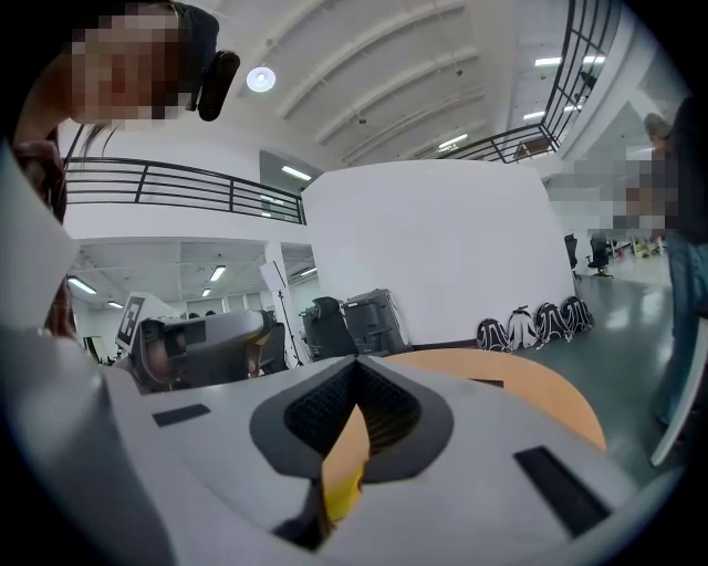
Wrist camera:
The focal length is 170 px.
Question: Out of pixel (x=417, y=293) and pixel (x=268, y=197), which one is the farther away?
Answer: pixel (x=268, y=197)

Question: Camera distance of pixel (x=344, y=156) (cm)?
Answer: 592

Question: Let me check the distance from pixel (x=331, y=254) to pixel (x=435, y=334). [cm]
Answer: 239

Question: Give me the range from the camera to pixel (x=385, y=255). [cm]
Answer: 265

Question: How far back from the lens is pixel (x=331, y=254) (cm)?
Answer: 336

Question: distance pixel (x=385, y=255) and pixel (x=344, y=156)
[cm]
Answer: 573

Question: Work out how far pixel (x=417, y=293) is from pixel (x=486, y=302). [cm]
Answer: 95

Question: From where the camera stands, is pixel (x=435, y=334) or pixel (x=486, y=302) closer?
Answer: pixel (x=486, y=302)

